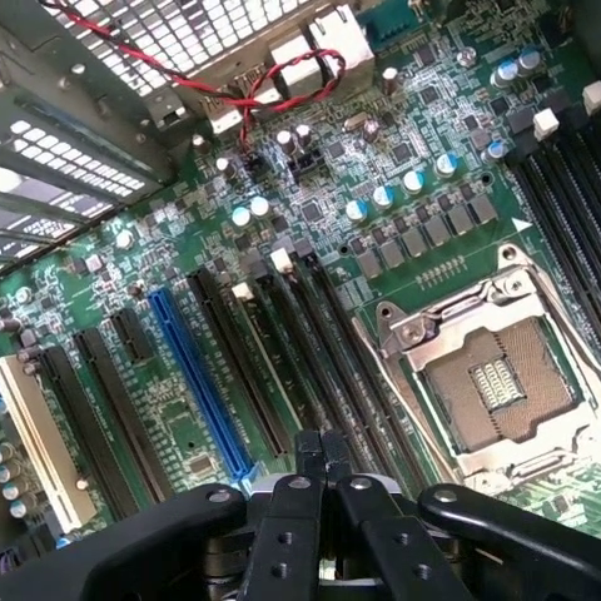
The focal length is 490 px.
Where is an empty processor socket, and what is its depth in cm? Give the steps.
Position in the image: (495, 388)
Endpoints: (454, 293), (547, 471)
Span in pixels = sqrt((547 - 454)^2 + (471 - 293)^2) = 201 px
Real span ≈ 8.3 cm
Depth = focal length * real span / span in pixels = 490 * 8.3 / 201 = 20.2 cm
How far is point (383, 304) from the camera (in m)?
0.212
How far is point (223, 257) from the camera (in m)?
0.224
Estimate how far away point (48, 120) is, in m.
0.139
